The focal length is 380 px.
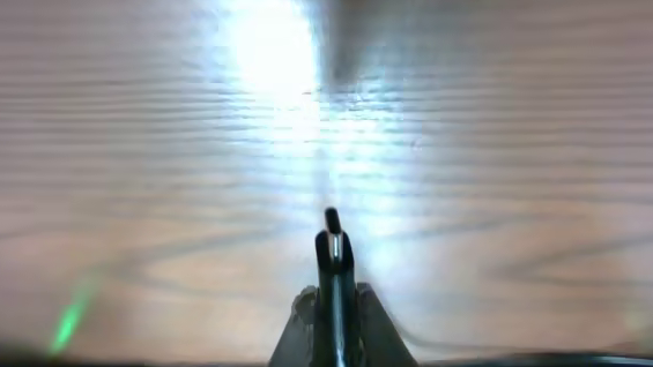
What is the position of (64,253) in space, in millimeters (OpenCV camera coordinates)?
(-122, 32, 173)

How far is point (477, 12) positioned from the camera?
0.284 feet

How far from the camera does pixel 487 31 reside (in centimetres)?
9.0

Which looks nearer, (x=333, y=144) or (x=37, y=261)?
(x=333, y=144)

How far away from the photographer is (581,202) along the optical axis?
0.141 meters

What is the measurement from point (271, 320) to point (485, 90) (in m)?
0.188

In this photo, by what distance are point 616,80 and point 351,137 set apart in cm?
7.4

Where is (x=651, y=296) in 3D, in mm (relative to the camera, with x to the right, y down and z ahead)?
(177, 61, 203)

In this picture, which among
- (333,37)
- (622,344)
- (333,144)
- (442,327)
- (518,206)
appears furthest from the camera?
(622,344)

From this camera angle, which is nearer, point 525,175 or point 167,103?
point 167,103

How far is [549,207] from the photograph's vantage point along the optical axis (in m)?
0.143

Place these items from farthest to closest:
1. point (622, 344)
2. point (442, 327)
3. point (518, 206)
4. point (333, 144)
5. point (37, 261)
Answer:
point (622, 344)
point (442, 327)
point (37, 261)
point (518, 206)
point (333, 144)

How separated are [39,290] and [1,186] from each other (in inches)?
3.78

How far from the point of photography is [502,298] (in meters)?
0.206

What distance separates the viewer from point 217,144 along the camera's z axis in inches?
4.70

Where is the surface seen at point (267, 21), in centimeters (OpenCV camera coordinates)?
(-1.4, -3.9, 8.9)

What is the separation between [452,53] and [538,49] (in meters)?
0.021

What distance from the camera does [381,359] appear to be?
6.2 cm

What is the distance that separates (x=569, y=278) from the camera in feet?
0.618

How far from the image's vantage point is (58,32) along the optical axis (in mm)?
91

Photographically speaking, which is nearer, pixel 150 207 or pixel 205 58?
pixel 205 58

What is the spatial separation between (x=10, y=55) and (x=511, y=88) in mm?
133

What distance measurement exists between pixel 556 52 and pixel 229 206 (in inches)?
4.56
